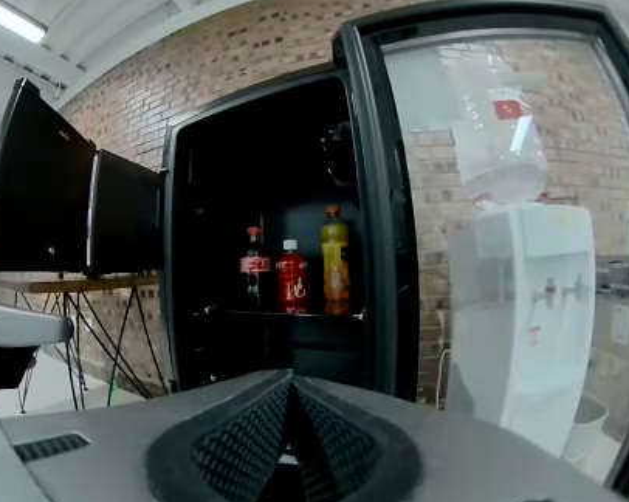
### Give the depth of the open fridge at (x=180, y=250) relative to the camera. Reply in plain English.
About 383 mm from the camera.

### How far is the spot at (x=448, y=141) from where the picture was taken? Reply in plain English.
I'd estimate 216 mm.

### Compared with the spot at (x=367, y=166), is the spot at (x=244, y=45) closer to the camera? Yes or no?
No

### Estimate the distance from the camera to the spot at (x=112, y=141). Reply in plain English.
Approximately 1195 mm.

